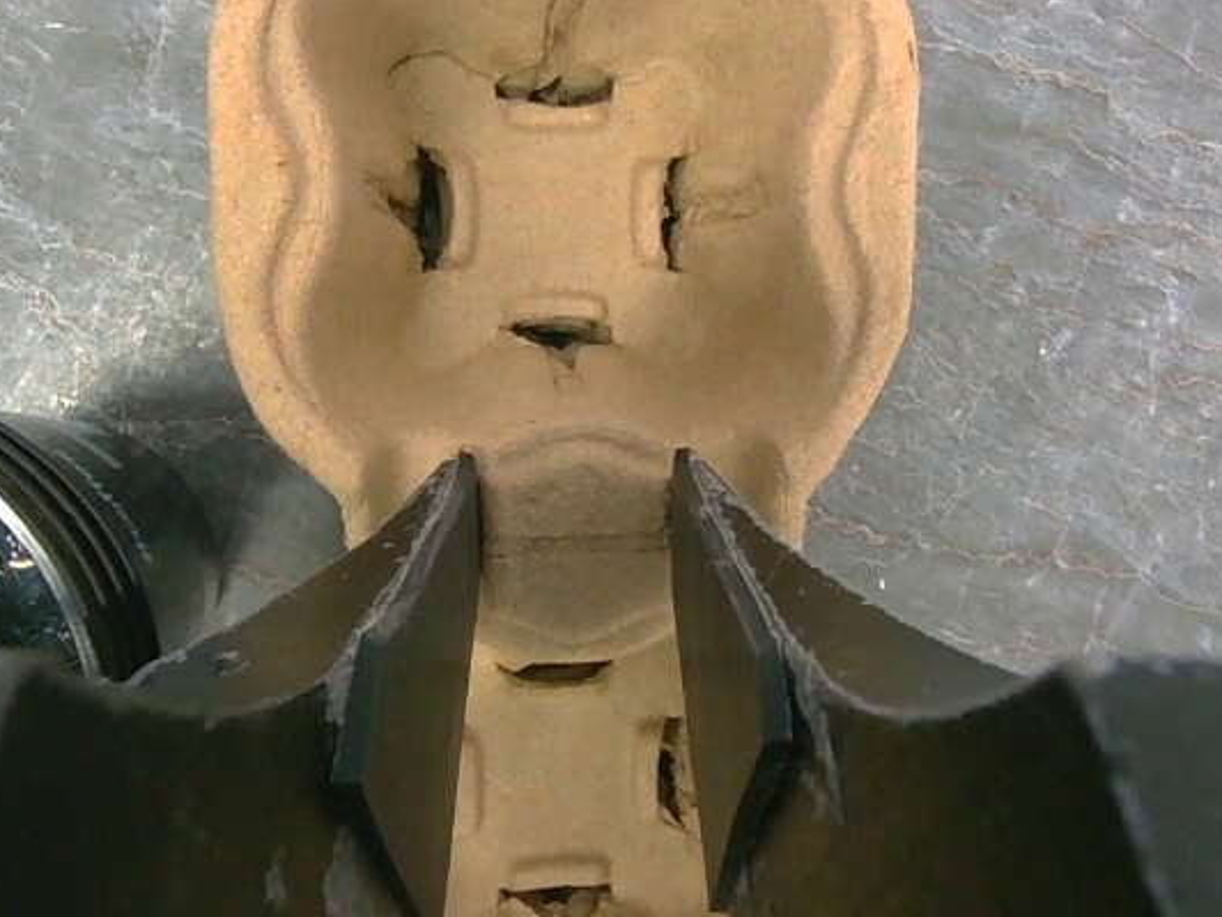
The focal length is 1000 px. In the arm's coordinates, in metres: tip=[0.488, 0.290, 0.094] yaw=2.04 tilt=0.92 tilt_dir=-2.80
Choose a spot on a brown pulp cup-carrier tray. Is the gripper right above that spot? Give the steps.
Brown pulp cup-carrier tray: pixel (561, 162)
Spot straight below the gripper: (574, 480)
Offset right in the image ≈ 0.003 m
Offset up in the image ≈ 0.055 m
Image right, in the arm's axes = (cos(yaw), sin(yaw)) = (cos(2.04), sin(2.04)) = (-0.452, 0.892)
Image up, in the arm's axes = (-sin(yaw), cos(yaw)) = (-0.892, -0.452)
Move = offset right × image right + offset up × image up = 0.003 × (-0.452, 0.892) + 0.055 × (-0.892, -0.452) = (-0.050, -0.022) m
New position = tip + move = (0.488, 0.290) + (-0.050, -0.022) = (0.438, 0.268) m
Distance to move = √((-0.050)² + (-0.022)²) = 0.055 m
Lined up (within 0.02 m)? 0.055 ≥ 0.02, so no
